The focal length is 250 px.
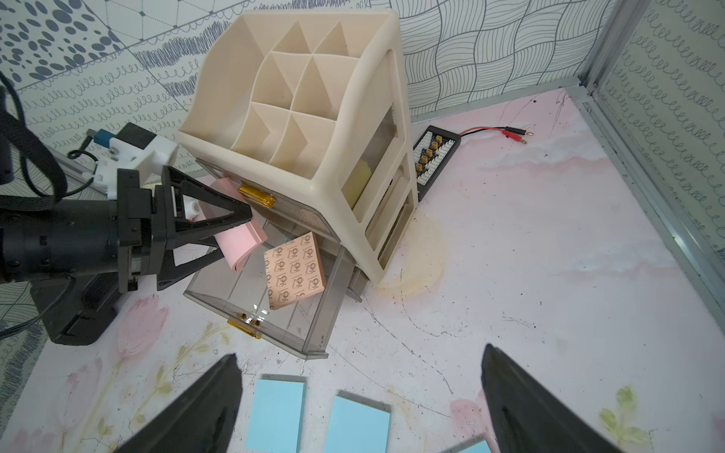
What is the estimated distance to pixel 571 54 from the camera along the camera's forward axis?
471 mm

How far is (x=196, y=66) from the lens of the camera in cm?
45.9

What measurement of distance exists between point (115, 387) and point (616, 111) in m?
1.018

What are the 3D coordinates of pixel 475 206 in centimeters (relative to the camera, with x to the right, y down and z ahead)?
(19.4, -2.3, 42.0)

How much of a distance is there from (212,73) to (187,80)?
0.271m

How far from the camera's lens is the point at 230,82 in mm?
300

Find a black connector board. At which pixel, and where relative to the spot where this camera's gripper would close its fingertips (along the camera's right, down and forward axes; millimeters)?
(435, 157), offset (139, -160, 369)

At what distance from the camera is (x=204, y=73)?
277 mm

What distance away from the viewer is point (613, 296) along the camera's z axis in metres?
0.319

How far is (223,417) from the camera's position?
84 mm

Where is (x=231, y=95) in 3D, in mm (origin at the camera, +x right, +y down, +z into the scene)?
(-153, -142, 305)

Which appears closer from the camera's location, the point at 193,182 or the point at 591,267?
the point at 193,182

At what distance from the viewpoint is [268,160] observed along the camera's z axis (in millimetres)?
259

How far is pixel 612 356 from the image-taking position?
11.59 inches

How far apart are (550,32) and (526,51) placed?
0.124ft

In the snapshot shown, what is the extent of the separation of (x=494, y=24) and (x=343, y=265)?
1.485ft

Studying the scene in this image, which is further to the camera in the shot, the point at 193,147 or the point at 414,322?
the point at 414,322

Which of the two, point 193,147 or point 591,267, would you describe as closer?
point 193,147
